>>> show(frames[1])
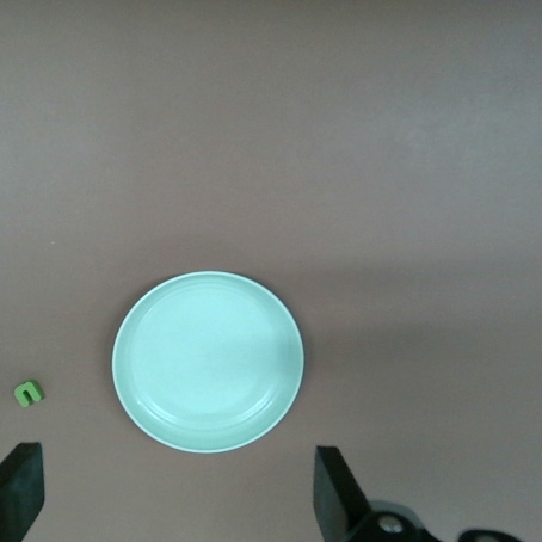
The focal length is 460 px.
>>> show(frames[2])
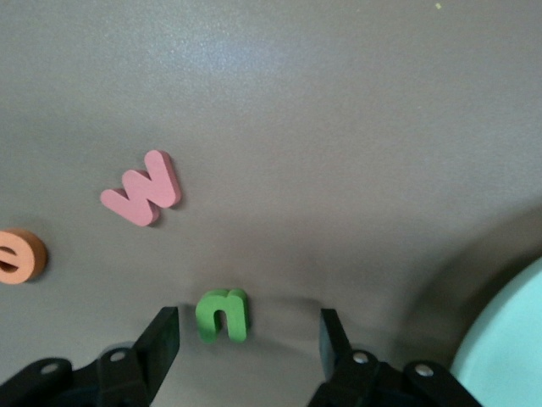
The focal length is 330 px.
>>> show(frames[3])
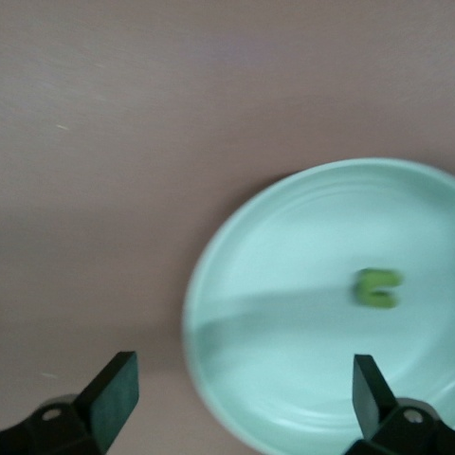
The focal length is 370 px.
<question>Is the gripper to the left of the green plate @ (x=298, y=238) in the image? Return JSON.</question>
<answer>{"answer": true}</answer>
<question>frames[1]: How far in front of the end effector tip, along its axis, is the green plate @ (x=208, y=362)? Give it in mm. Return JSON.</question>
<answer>{"answer_mm": 334}</answer>
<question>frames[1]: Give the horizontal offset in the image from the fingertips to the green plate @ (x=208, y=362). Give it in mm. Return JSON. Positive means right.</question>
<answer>{"right_mm": 9}</answer>
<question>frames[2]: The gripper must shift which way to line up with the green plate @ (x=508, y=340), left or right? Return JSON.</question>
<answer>{"answer": "right"}</answer>
